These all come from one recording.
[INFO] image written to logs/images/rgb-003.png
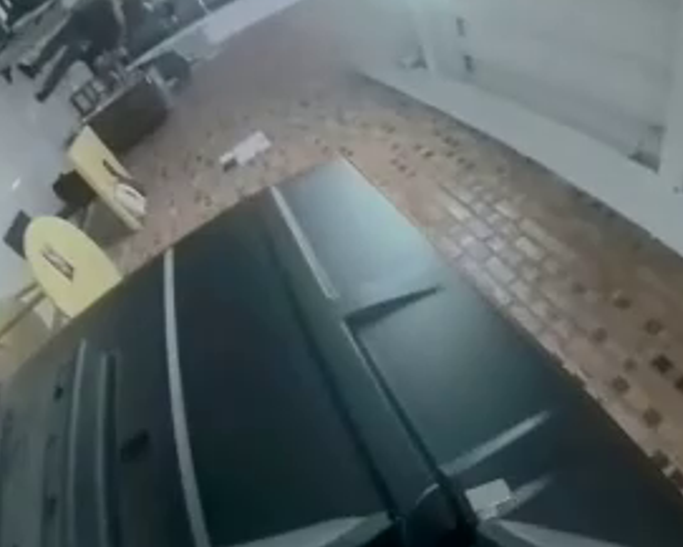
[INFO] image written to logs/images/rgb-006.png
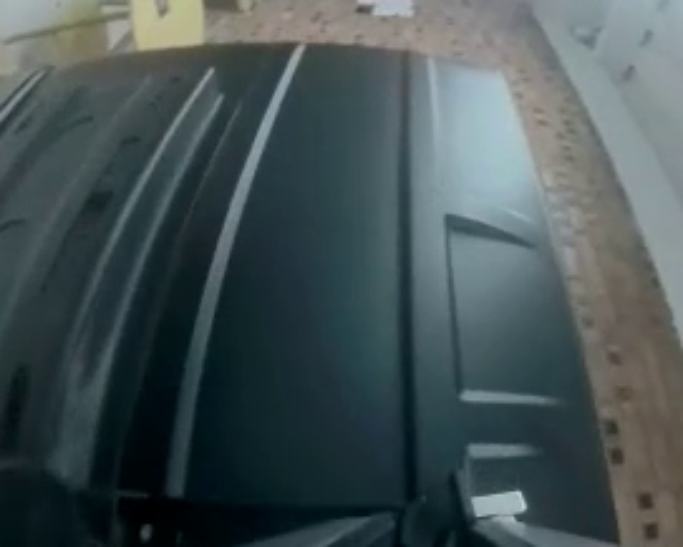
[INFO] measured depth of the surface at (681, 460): 63.0 cm.
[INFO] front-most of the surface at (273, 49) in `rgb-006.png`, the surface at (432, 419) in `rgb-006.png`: The surface at (432, 419) in `rgb-006.png`.
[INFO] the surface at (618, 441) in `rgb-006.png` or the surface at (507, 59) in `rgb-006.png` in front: The surface at (618, 441) in `rgb-006.png`.
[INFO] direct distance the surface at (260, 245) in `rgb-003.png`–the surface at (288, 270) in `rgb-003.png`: 6.2 cm.
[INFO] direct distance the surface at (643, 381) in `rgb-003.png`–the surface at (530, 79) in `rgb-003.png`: 146.2 cm.
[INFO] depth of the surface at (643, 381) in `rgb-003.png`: 64.8 cm.
